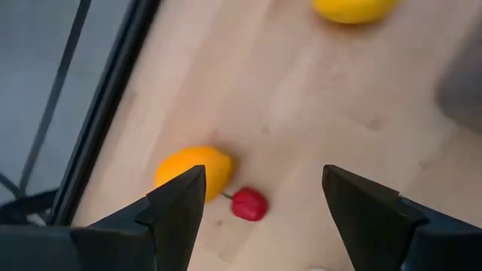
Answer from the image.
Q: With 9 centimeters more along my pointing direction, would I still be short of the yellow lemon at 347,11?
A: Yes
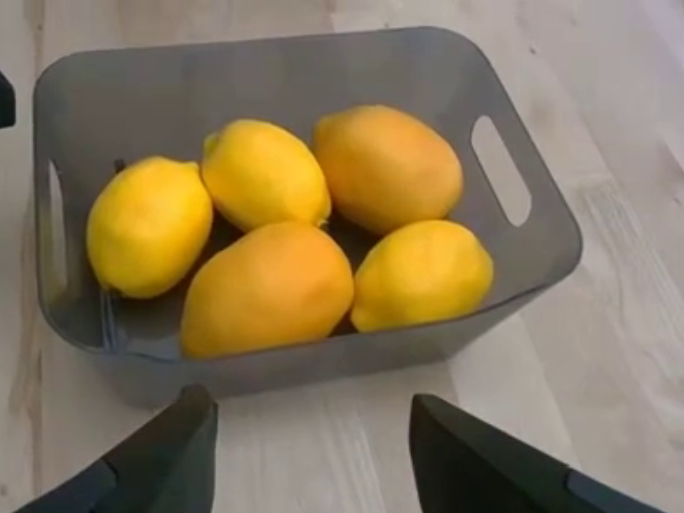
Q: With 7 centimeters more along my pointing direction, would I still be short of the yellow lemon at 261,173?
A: Yes
